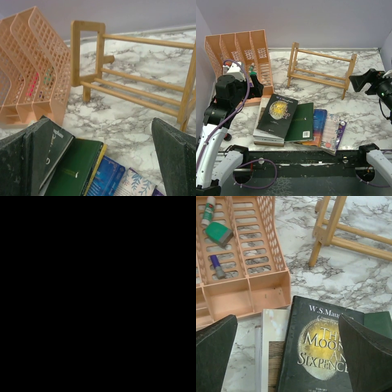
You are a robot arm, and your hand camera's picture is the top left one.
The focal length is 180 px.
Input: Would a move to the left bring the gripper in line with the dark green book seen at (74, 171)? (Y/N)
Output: Y
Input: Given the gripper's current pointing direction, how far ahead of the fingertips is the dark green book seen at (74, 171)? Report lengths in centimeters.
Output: 7.4 centimeters in the pointing direction.
